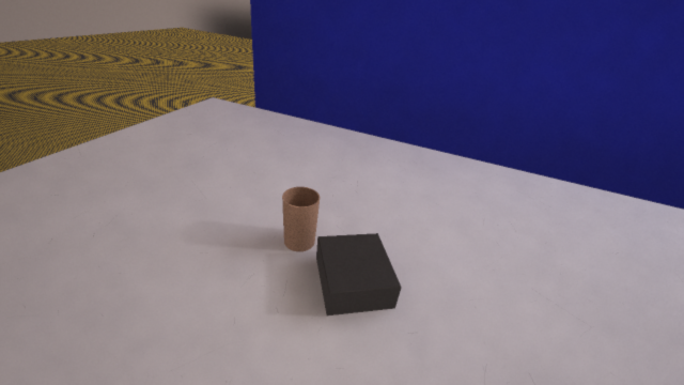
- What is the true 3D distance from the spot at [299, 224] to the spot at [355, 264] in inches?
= 2.7
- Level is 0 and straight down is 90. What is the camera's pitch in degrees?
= 33
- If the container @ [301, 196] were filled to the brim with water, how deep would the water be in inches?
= 2.0
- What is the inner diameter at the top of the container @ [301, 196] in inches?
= 1.4
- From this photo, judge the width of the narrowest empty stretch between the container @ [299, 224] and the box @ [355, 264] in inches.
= 0.5
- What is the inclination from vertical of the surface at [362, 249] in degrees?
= 90
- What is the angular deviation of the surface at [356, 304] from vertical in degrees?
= 0
